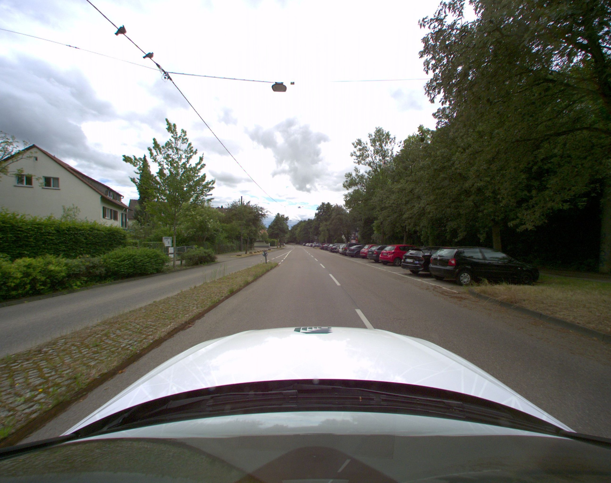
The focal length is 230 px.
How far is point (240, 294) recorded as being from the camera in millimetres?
6914

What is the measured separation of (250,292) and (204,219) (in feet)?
59.5

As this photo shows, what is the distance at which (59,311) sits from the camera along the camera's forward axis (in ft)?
17.5

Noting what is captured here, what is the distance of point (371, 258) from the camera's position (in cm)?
1886

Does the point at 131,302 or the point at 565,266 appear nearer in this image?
the point at 131,302

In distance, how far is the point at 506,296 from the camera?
563 centimetres

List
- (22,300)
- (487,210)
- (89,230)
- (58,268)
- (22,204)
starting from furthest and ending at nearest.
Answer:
1. (22,204)
2. (89,230)
3. (487,210)
4. (58,268)
5. (22,300)

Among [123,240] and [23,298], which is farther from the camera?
[123,240]

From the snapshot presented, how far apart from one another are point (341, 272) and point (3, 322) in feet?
34.4

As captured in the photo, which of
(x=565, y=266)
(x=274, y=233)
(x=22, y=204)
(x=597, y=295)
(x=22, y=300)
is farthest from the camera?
(x=274, y=233)

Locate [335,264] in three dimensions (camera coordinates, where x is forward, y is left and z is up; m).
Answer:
(16.60, -1.87, -1.74)

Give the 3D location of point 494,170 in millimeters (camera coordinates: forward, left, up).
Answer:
(5732, -4636, 1725)

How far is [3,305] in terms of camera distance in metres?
5.83

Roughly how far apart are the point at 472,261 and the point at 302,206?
100ft

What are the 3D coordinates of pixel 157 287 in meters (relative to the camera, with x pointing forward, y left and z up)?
(8.28, 5.50, -1.68)

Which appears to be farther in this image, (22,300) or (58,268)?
(58,268)

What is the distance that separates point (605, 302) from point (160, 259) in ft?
51.7

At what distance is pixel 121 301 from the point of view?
6.21 meters

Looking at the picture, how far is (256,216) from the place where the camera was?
3020cm

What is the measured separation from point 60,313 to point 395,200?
67.5 feet

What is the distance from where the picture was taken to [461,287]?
7.27 metres

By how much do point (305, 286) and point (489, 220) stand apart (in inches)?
363

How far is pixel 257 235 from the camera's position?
157 feet
